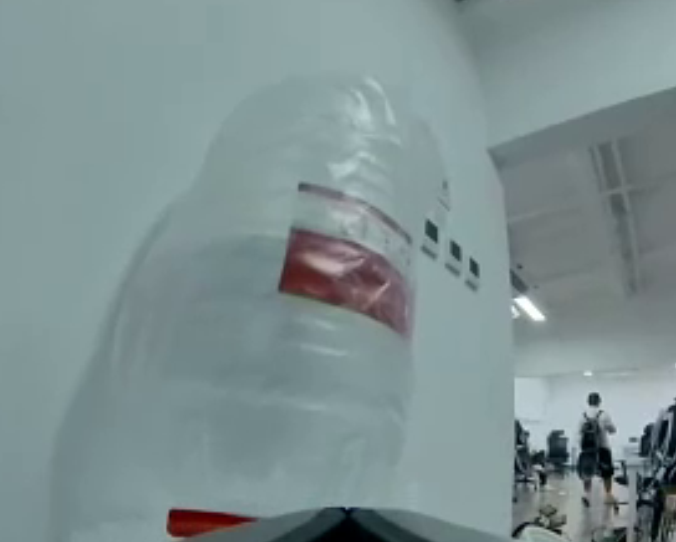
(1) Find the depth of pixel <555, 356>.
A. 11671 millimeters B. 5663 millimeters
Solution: B.
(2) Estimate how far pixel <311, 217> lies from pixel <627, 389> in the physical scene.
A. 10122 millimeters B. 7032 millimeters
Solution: B.
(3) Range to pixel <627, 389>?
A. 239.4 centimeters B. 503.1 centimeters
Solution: B.
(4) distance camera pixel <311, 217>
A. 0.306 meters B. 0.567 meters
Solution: A.
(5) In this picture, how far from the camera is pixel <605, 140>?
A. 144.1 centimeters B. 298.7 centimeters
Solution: A.
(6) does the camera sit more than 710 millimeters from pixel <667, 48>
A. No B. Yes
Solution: B.
